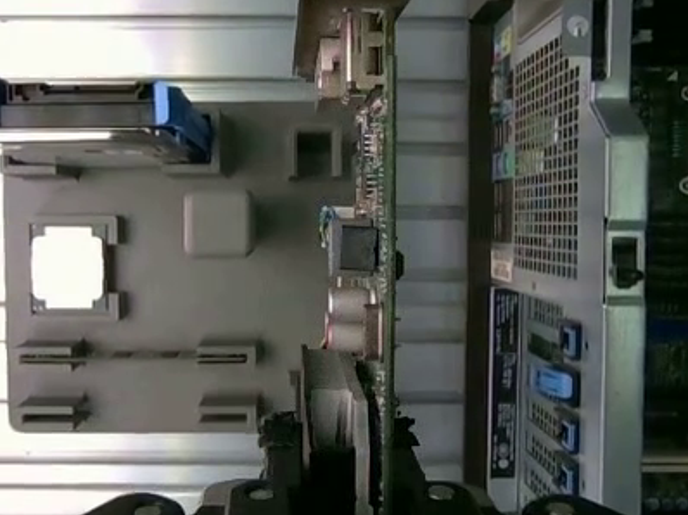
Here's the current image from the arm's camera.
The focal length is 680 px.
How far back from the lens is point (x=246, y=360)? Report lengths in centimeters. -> 40.8 centimeters
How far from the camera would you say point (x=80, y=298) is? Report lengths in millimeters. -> 407 millimeters
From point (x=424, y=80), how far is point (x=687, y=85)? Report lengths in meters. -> 0.159 meters
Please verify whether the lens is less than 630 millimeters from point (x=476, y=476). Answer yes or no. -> Yes
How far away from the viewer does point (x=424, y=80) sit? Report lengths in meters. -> 0.434 meters
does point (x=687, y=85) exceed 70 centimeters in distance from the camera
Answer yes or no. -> No
